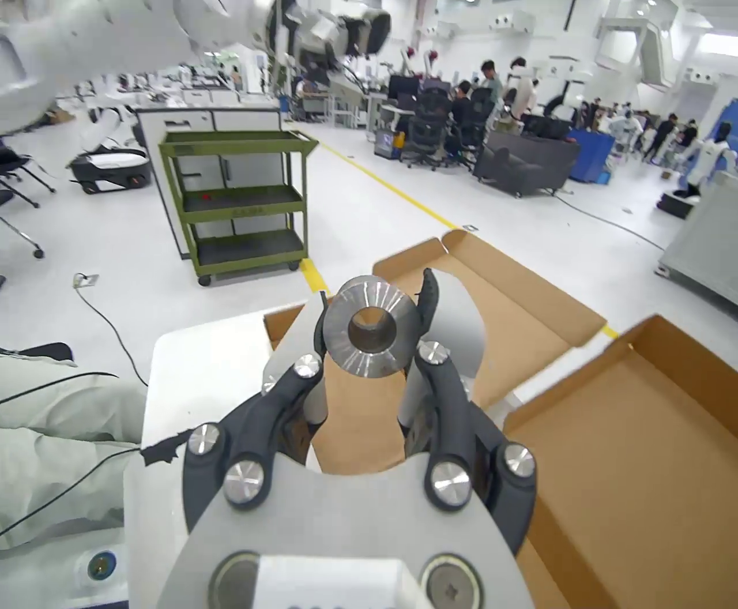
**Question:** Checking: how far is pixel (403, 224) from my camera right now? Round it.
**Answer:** Approximately 227 centimetres

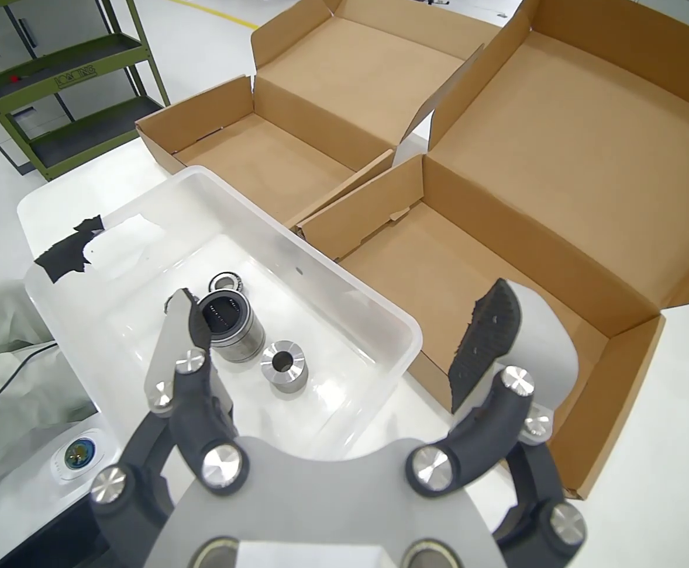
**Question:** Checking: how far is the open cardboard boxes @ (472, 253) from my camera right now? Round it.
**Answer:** Approximately 36 centimetres

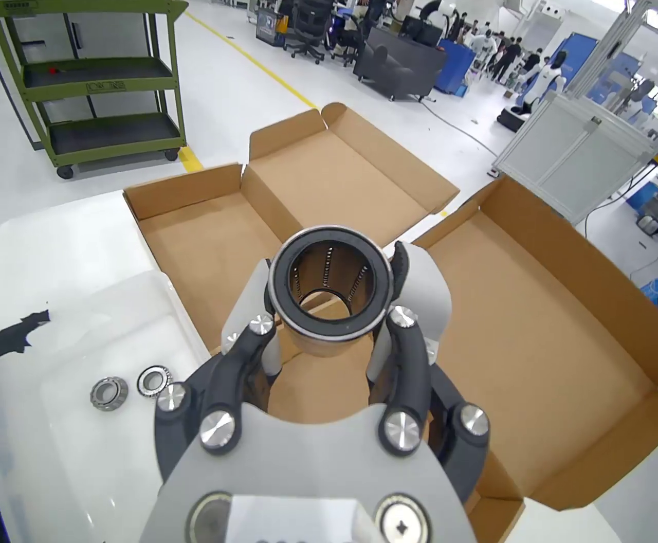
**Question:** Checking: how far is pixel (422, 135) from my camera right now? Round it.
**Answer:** Approximately 243 centimetres

